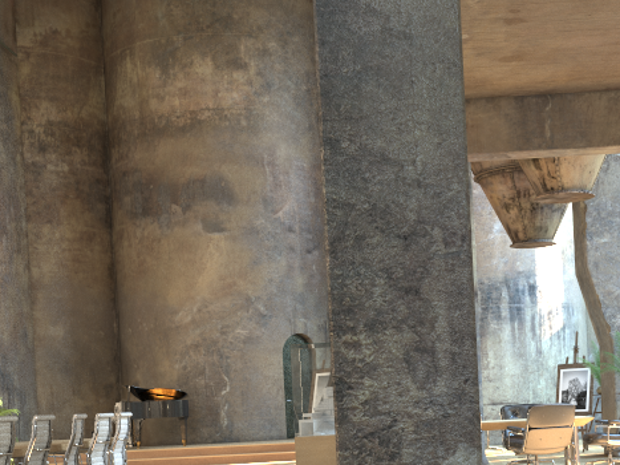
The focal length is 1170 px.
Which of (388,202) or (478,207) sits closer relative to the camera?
(388,202)

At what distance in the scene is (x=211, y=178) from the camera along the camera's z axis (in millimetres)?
25441

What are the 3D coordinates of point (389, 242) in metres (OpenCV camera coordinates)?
(0.24, 0.03, 3.60)

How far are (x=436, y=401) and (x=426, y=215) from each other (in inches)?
22.3

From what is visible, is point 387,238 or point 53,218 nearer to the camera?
point 387,238

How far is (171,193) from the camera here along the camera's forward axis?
2559 cm

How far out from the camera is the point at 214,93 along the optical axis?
25719mm

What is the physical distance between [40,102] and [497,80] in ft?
57.1

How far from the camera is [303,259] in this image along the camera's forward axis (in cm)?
2585

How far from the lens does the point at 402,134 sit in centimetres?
364

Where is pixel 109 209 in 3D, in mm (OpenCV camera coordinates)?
(-4536, -469, 27420)

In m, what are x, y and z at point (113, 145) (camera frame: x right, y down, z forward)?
(-4.34, -1.86, 27.04)

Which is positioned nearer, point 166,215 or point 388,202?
point 388,202

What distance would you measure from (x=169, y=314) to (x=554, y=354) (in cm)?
830

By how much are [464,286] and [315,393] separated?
48.8 meters

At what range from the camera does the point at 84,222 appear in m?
26.7

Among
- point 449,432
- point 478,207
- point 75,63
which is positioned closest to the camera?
point 449,432

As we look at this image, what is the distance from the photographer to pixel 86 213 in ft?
87.9

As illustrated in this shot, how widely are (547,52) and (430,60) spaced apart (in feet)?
21.9

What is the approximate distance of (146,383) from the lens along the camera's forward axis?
83.7 feet

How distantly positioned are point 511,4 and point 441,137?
18.2 ft

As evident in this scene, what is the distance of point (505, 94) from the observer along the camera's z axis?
37.3 ft

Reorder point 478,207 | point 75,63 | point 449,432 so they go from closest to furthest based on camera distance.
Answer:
point 449,432 < point 478,207 < point 75,63
